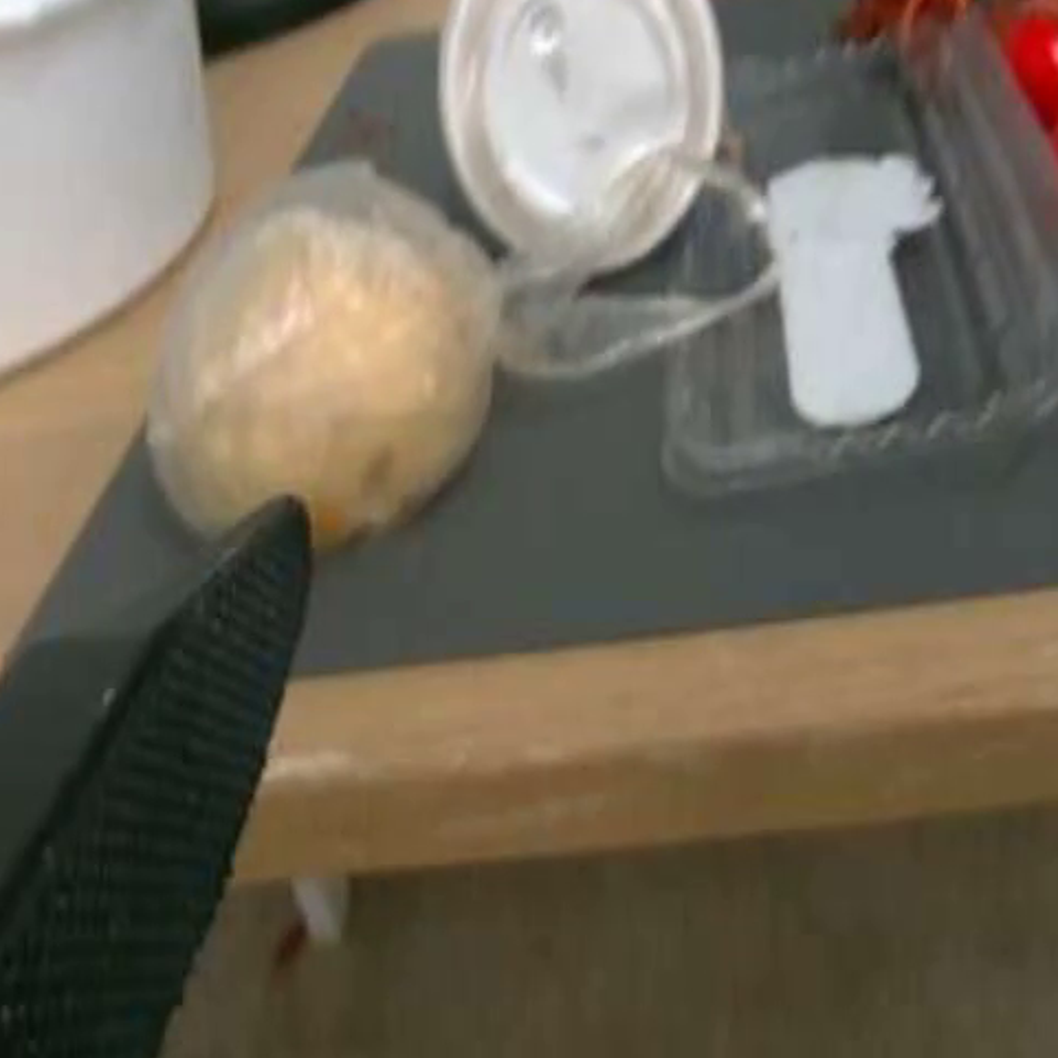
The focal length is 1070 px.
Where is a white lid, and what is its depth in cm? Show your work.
Pixel: (581, 62)
Edges: (440, 98), (716, 29)
Size in pixels = sqrt((716 - 440)^2 + (98 - 29)^2) = 284 px
Physical size: about 8.8 cm
Distance from the camera = focal length * physical size / size in pixels = 1070 * 8.8 / 284 = 33.2 cm
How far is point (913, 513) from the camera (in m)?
0.25
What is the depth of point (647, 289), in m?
0.34
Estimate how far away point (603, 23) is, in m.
0.33
